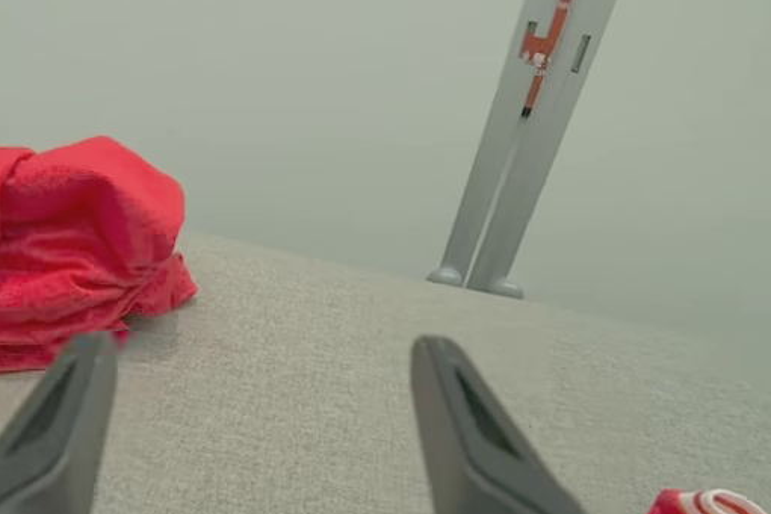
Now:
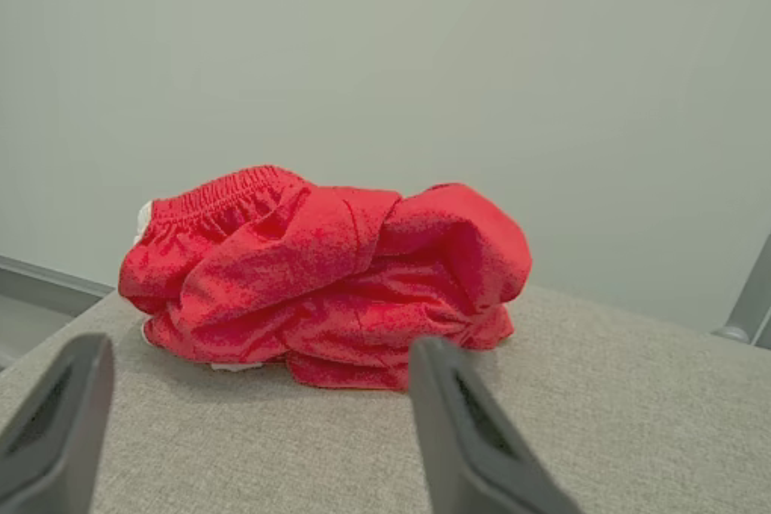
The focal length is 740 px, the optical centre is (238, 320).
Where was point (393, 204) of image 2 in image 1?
[17, 162]
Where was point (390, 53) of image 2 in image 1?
[96, 9]
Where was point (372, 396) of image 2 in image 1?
[29, 378]
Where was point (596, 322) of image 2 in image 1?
[287, 275]
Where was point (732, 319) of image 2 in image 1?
[445, 261]
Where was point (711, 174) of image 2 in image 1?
[412, 125]
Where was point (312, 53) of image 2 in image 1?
[13, 9]
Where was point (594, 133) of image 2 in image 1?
[305, 89]
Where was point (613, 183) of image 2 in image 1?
[327, 138]
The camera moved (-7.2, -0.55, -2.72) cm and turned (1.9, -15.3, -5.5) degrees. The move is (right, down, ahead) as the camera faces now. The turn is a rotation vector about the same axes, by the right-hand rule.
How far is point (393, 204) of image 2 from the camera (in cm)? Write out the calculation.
Same point in image 1: (17, 162)
Lens distortion: small
Without the rotation = (17, 162) rotated by (-1.9, 15.3, 5.5) degrees = (235, 183)
Shift in x = 235 - 393 = -158 px
Pixels from centre = 235 - 238 = -3 px
Depth = (focal length × move right - pixels from centre × move ahead) / shift = (740 × (-7.2) - (-3) × (-2.72)) / (-158) = (-5328 - 8.16) / (-158) = -5336.16 / (-158) = 33.8 cm
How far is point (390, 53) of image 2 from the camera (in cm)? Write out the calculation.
Same point in image 1: (96, 9)
Lens distortion: small
Without the rotation = (96, 9) rotated by (-1.9, 15.3, 5.5) degrees = (324, 38)
Shift in x = 324 - 390 = -66 px
Pixels from centre = 324 - 238 = 86 px
Depth = (focal length × move right - pixels from centre × move ahead) / shift = (740 × (-7.2) - 86 × (-2.72)) / (-66) = (-5328 - (-233.92)) / (-66) = -5094.08 / (-66) = 77.2 cm
